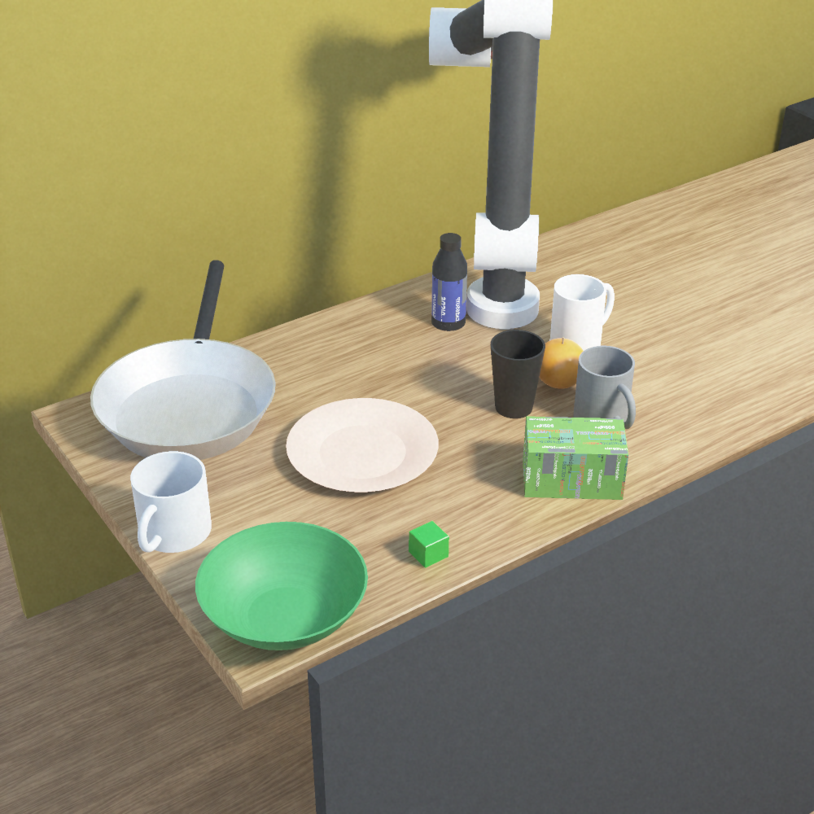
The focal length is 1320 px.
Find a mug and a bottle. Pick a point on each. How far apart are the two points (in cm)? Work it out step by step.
Mug: at (172, 514), depth ≈ 151.2 cm
Bottle: at (449, 285), depth ≈ 188.1 cm
Gap across the image ≈ 44.2 cm
Depth gap = 188.1 − 151.2 = 36.9 cm
Distance = √(gap across the image² + depth gap²) = √(44.2² + 36.9²) = 57.6 cm
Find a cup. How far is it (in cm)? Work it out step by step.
Location: (516, 371)
Opposite edges: (517, 330), (517, 417)
Size in pixels = 417 − 330 = 87 px
Real size ≈ 11.6 cm
Distance = focal length × real size / size in pixels = 1320 × 11.6 / 87 = 176.0 cm
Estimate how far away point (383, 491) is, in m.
1.637
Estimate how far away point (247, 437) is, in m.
1.719
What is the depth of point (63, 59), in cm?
182.8
